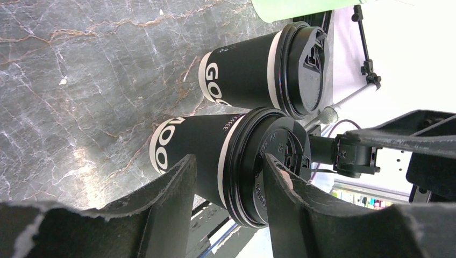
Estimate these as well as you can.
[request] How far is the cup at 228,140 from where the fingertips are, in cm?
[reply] About 1.2cm.
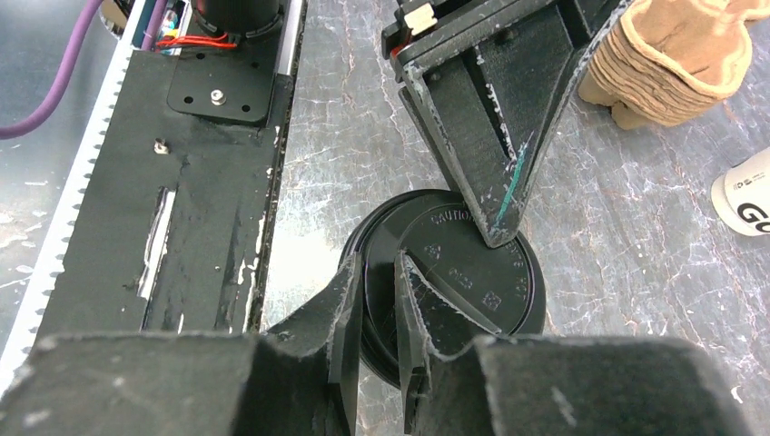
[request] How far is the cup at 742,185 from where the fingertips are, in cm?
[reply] About 35.3cm.
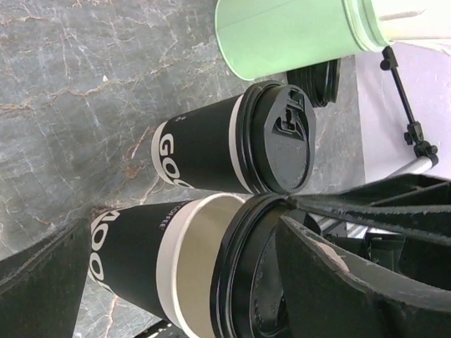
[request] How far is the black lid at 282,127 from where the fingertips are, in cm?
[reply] About 14.1cm.
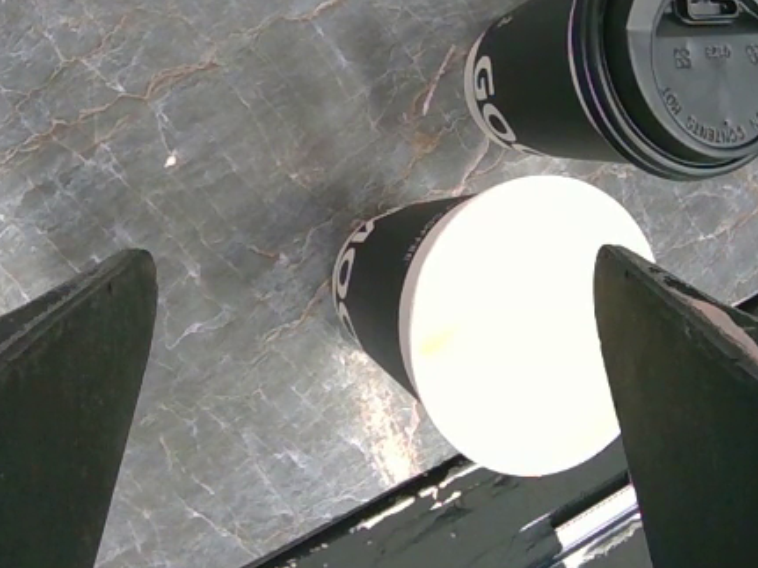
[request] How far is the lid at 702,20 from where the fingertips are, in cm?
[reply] About 15.3cm.
